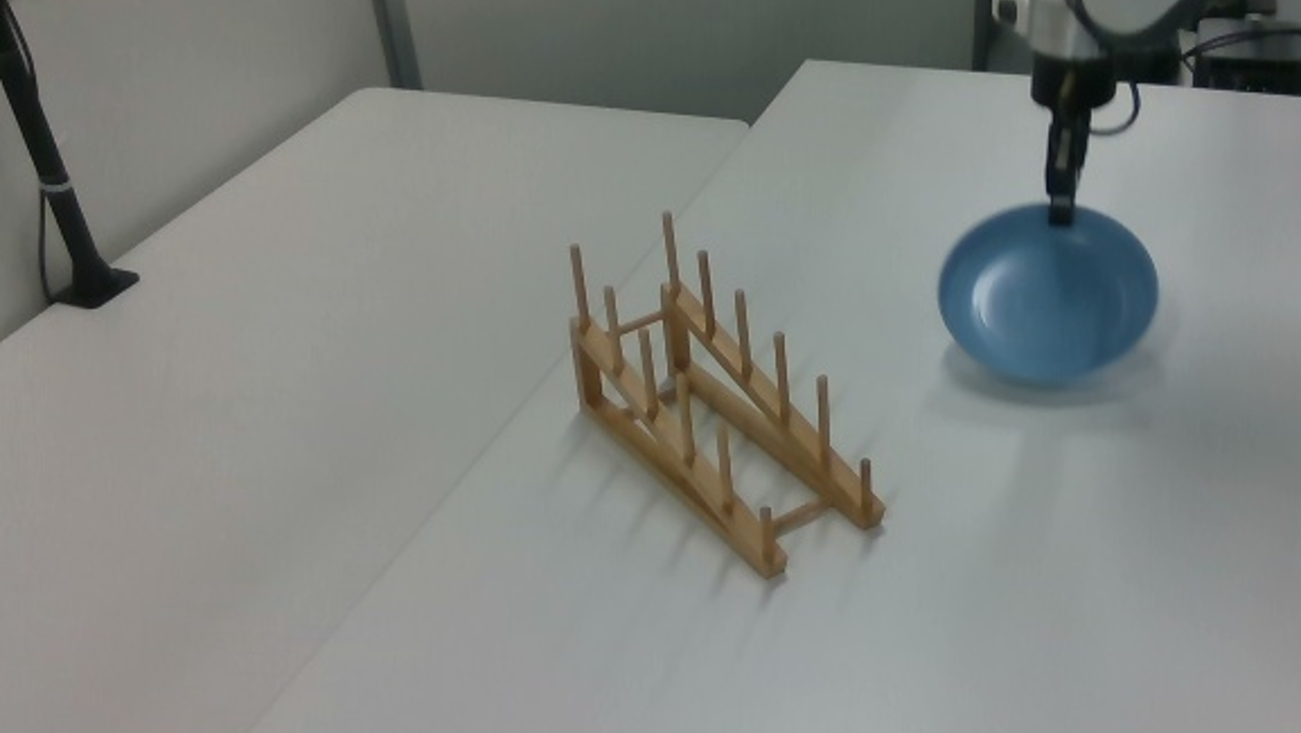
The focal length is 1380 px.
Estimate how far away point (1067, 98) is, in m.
1.206
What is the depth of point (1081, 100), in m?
1.205
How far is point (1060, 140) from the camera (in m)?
1.231
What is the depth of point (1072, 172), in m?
1.223
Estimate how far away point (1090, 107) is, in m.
1.210
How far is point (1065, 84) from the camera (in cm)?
120.0
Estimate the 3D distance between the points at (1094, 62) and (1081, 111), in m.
0.043
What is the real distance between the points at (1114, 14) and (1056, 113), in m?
0.189
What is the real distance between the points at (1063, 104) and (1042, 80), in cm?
2.8
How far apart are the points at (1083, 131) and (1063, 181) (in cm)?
4.8
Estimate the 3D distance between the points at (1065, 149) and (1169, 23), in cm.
20.9
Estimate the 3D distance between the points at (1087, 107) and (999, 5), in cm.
12.3
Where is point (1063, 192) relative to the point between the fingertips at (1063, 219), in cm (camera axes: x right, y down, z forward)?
-1.4, -1.6, -5.6
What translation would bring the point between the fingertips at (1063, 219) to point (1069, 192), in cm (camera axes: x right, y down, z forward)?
-0.8, -1.6, -5.8
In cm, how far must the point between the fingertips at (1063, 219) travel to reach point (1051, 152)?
8.5
